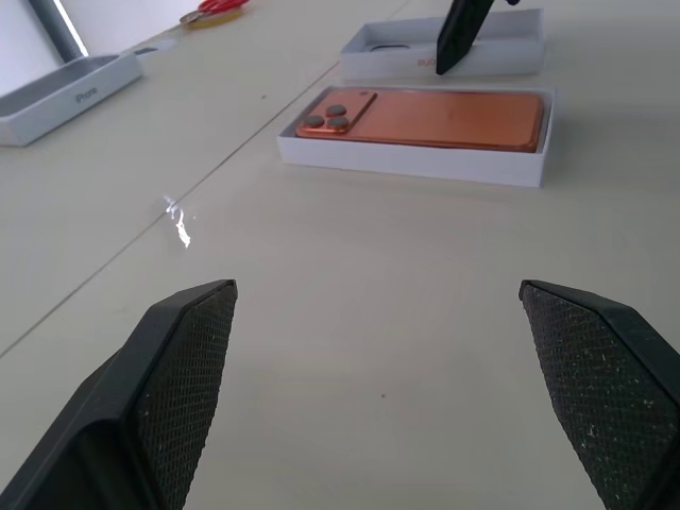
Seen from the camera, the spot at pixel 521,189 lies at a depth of 24.0cm.
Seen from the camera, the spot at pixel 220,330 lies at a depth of 9.2cm.
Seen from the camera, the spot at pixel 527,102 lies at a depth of 27.3cm.
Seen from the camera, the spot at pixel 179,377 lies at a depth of 6.9cm.
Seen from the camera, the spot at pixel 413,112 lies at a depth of 29.2cm.
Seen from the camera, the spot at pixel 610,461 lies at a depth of 7.0cm.
